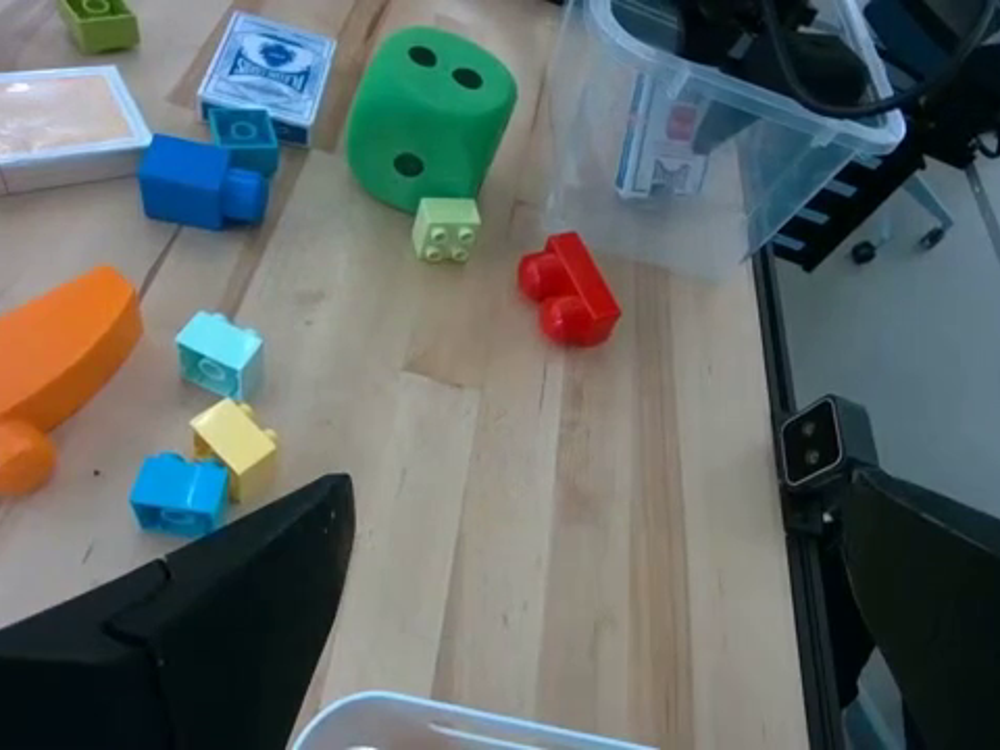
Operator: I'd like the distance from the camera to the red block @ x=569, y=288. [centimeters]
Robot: I'd estimate 39.4 cm.
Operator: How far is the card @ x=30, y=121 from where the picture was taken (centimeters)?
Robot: 33.9 cm, roughly.
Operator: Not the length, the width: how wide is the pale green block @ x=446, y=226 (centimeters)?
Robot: Roughly 3.7 cm.
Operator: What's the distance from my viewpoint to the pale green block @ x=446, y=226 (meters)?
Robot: 0.383 m.
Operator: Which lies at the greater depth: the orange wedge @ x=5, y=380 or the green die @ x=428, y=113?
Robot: I think the green die.
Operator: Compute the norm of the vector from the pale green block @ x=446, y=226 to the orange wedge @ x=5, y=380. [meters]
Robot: About 0.218 m.
